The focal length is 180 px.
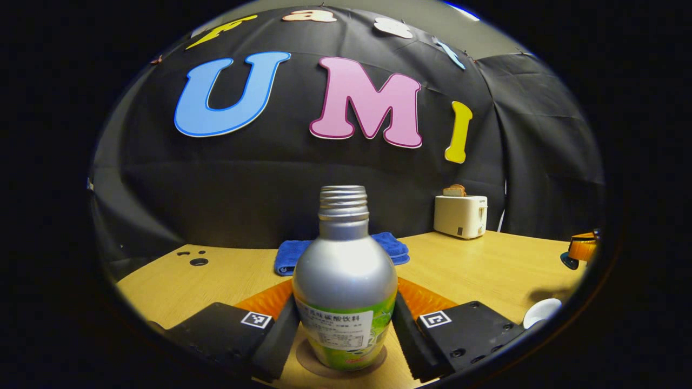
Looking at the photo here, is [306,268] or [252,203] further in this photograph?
[252,203]

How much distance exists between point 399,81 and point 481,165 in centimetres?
56.1

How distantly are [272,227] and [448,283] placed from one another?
45.6 centimetres

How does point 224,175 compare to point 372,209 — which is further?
point 372,209

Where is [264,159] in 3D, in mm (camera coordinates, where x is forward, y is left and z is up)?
(401, 207, 112)

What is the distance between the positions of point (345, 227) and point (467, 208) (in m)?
0.59

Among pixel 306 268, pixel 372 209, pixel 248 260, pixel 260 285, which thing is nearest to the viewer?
pixel 306 268

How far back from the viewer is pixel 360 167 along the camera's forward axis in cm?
48.0

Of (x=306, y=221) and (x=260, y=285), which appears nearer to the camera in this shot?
(x=260, y=285)

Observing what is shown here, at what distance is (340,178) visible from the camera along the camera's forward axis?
18.42 inches

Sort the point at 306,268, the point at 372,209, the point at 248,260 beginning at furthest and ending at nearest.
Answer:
1. the point at 372,209
2. the point at 248,260
3. the point at 306,268

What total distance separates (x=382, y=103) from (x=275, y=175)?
0.39 meters

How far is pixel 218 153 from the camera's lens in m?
0.36

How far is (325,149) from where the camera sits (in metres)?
0.44

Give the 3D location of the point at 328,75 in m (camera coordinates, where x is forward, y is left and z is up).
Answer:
(0.386, 0.048, 0.403)

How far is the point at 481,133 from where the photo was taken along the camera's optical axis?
23.37 inches

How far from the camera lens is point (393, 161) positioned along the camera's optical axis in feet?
1.67

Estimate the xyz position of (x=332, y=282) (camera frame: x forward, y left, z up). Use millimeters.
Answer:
(75, 6, -47)

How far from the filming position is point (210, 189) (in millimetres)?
374

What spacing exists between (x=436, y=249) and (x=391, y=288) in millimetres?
460

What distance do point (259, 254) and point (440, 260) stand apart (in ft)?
1.62

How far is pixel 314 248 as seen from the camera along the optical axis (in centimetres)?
9.1

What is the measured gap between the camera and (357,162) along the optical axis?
47.5cm
